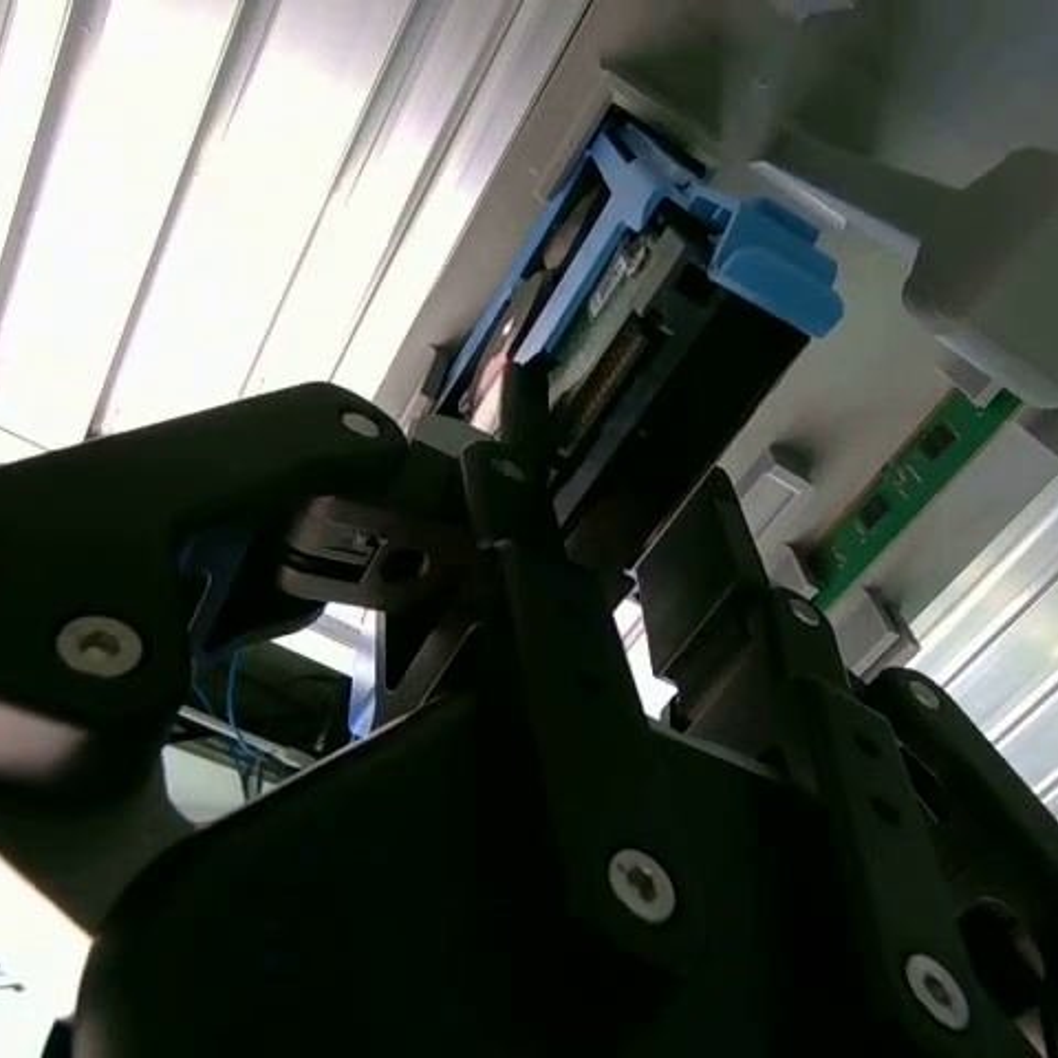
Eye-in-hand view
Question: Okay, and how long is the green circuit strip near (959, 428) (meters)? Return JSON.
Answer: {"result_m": 0.075}

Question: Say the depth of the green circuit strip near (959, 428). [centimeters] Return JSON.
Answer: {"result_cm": 26.5}

